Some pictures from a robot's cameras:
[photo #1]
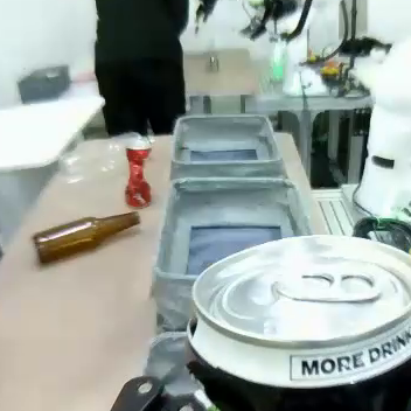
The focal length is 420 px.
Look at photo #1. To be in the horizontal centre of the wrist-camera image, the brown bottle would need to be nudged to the right.
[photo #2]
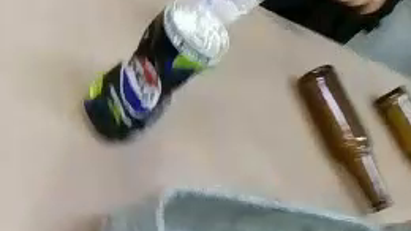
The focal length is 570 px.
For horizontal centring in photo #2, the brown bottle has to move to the left.
